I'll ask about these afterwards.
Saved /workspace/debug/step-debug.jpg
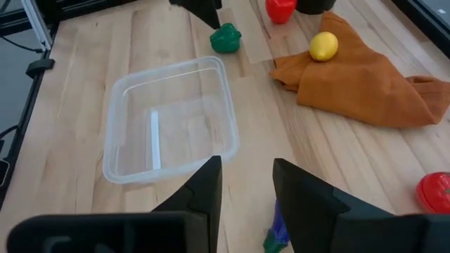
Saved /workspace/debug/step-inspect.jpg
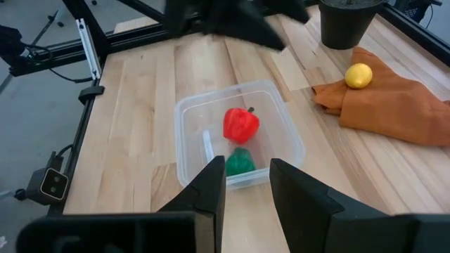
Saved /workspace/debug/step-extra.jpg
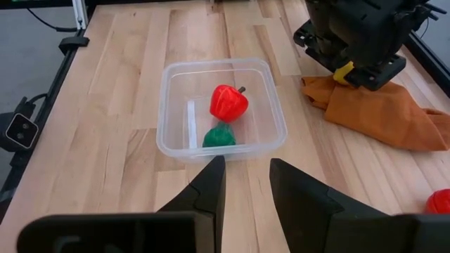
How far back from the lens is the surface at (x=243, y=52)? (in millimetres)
~489 mm
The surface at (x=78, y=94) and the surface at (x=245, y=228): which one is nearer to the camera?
The surface at (x=245, y=228)
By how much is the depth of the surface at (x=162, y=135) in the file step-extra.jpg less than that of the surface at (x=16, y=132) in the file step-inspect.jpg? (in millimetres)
1533 mm
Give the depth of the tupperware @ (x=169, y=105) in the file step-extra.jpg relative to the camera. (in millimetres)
~342 mm
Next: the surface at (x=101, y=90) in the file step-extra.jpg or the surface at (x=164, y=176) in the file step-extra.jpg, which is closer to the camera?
The surface at (x=164, y=176) in the file step-extra.jpg
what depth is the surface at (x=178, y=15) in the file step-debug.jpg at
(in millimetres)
~517 mm
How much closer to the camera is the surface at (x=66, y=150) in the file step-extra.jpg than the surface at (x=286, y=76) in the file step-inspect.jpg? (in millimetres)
124 mm
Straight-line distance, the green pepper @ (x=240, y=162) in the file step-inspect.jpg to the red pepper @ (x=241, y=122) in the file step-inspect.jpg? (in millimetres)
~67 mm
